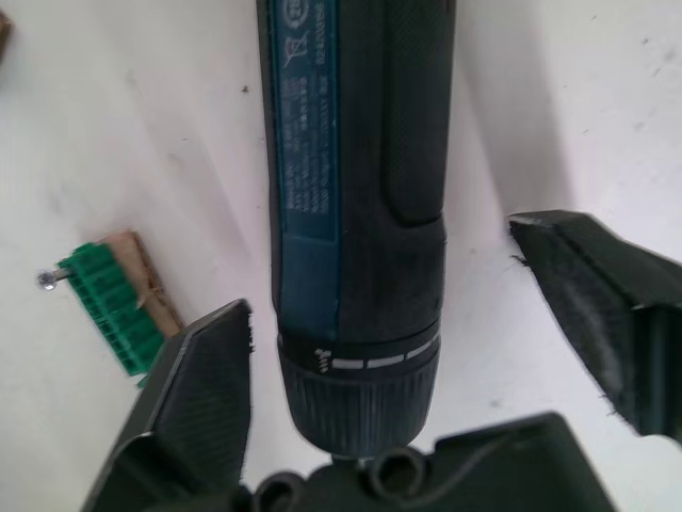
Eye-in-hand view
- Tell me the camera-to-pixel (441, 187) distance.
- roughly 9 cm
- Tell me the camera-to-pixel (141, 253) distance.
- roughly 13 cm
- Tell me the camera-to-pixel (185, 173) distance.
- roughly 12 cm
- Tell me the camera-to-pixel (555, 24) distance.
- roughly 9 cm
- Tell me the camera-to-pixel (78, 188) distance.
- roughly 13 cm
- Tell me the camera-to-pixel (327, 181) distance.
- roughly 8 cm
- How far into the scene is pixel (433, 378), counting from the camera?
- roughly 10 cm
